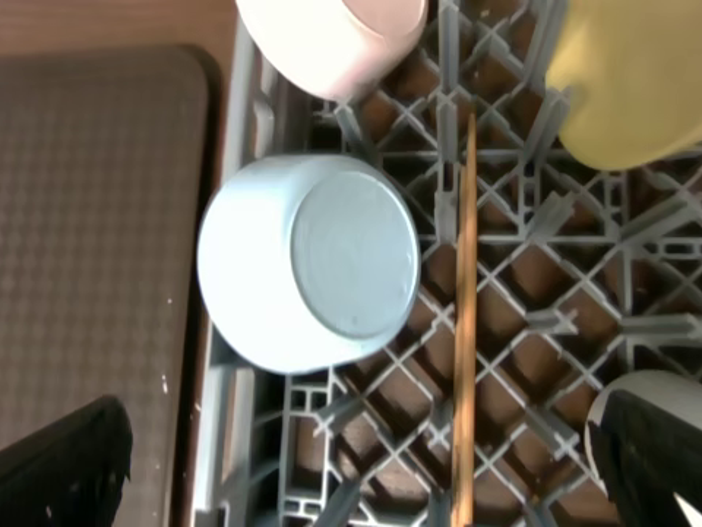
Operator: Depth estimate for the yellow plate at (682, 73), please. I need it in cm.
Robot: 19.3 cm
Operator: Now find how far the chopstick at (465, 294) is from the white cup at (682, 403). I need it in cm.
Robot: 11.5 cm
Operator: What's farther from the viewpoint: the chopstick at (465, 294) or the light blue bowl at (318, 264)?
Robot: the chopstick
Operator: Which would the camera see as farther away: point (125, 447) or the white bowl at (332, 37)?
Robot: the white bowl at (332, 37)
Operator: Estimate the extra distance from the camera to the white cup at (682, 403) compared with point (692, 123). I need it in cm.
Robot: 2.8 cm
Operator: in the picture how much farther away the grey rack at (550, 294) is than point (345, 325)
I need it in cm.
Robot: 7.2 cm
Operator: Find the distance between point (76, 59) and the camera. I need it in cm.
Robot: 38.7 cm
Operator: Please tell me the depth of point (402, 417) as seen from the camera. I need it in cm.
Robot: 30.3 cm
